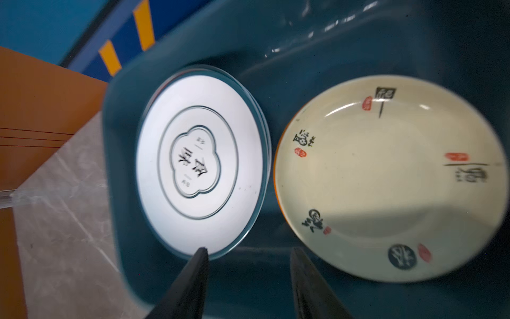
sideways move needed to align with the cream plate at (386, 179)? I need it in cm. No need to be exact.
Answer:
Right by 12 cm
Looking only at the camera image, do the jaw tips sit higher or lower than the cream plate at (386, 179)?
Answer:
Lower
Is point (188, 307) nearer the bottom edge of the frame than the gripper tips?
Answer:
Yep
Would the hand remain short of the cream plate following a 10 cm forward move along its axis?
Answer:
Nope
